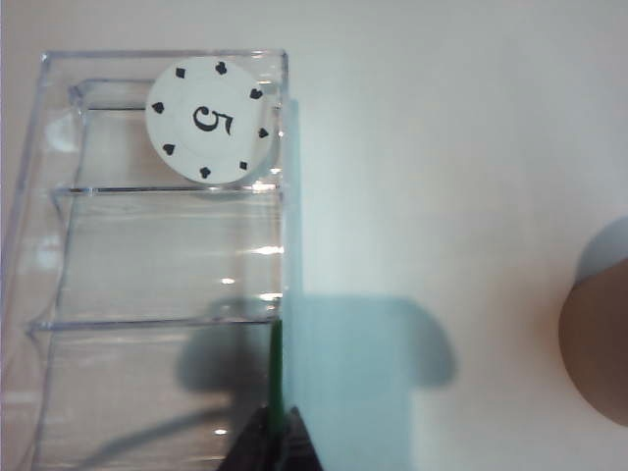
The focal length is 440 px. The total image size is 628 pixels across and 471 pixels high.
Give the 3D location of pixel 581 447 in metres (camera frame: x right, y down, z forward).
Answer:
(0.083, 0.068, 0.141)

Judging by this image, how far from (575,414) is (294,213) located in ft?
0.371

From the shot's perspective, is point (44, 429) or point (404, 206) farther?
point (404, 206)

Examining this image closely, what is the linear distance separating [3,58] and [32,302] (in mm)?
94

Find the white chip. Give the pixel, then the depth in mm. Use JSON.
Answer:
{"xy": [208, 119], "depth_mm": 142}

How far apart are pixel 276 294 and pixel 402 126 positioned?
0.082 metres

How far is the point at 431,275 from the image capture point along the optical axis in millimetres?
155

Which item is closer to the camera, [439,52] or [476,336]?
[476,336]

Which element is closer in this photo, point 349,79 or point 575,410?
point 575,410

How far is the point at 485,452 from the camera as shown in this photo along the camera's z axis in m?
0.138

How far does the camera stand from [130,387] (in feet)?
0.432

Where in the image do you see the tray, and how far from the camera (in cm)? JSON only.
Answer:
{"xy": [157, 256], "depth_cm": 14.5}

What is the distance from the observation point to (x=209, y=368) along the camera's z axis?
136 mm

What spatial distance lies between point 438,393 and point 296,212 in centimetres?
7.5

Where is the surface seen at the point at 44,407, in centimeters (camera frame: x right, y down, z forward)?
(-7.9, 5.0, 12.8)

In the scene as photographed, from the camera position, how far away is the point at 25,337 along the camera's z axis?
0.134 m

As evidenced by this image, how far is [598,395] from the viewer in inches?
5.55

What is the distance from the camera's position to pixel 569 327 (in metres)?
0.149

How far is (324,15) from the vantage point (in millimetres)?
187
